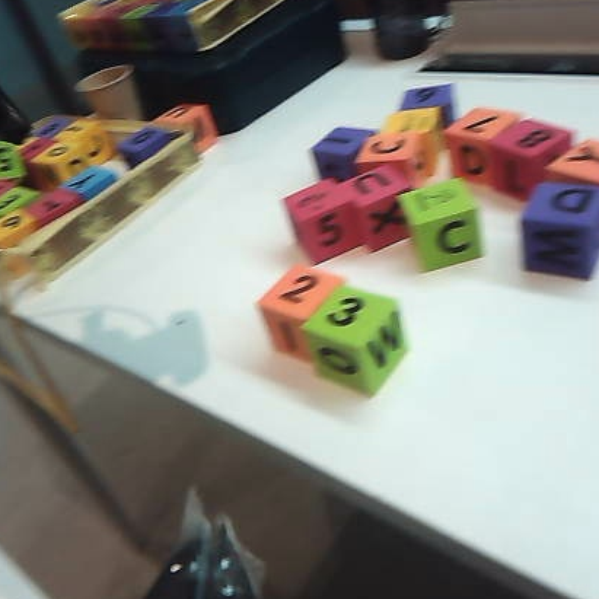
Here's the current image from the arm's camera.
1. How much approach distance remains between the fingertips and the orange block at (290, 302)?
34.5 centimeters
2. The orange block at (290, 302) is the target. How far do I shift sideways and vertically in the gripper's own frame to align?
right 1.5 centimeters, down 18.8 centimeters
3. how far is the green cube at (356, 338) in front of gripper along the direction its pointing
29.2 centimeters
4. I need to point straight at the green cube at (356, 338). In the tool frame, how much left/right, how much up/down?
right 5.9 centimeters, down 18.1 centimeters
